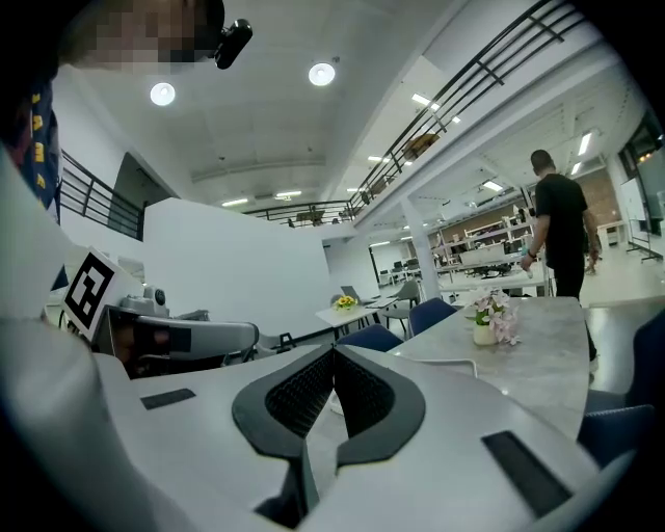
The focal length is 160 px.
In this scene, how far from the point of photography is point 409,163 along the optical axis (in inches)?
108.89

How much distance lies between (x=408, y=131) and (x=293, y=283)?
3.839 m

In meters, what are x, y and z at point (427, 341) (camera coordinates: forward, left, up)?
(0.602, -0.417, -0.319)

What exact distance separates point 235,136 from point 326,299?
512.7 centimetres

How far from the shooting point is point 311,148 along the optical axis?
4369 millimetres

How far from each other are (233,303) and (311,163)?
5258 millimetres

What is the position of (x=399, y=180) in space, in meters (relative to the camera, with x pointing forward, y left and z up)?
(2.799, -1.335, 1.817)

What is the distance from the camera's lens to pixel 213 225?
2.194 m

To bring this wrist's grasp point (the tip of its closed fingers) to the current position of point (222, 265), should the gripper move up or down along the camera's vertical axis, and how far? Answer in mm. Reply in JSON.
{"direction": "up", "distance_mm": 121}

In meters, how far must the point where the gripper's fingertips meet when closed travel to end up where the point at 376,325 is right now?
0.765

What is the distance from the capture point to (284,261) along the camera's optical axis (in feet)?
9.278

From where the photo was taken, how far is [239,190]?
519.9cm

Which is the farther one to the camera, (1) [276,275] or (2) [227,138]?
(2) [227,138]

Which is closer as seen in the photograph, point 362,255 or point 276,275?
point 276,275

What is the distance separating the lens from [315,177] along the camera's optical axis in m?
5.558

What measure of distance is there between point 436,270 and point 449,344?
280.5 centimetres

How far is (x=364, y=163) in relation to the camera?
486.0 cm

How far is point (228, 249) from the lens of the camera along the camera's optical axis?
2.306m

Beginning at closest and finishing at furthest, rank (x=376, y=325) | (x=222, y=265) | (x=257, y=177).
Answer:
(x=376, y=325)
(x=222, y=265)
(x=257, y=177)

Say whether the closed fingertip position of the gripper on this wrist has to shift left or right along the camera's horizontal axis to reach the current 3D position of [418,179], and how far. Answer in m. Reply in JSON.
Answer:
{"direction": "right", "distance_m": 1.582}

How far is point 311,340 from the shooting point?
3.061 meters

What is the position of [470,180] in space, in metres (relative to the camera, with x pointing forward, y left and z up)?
(2.601, -3.096, 2.031)

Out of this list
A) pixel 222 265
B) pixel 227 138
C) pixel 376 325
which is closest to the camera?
pixel 376 325

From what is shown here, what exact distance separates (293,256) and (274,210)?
2.546 m

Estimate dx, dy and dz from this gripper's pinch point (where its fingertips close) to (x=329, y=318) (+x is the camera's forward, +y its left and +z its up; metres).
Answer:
(1.316, 0.029, -0.402)

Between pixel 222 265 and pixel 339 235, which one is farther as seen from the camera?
pixel 339 235

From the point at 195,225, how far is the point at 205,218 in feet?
0.646
